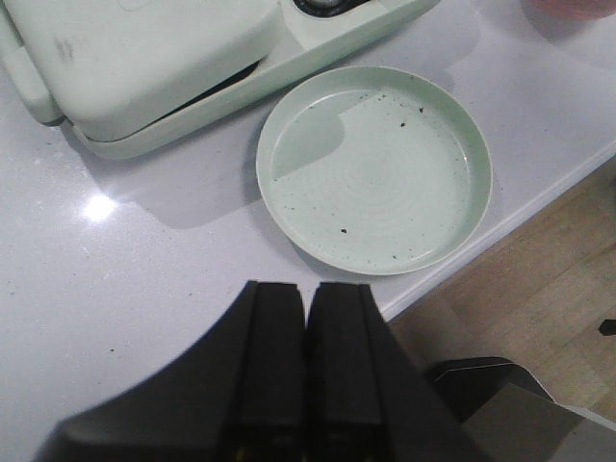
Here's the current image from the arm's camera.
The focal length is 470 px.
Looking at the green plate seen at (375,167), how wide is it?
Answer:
0.184 meters
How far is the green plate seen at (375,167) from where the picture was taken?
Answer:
0.387 meters
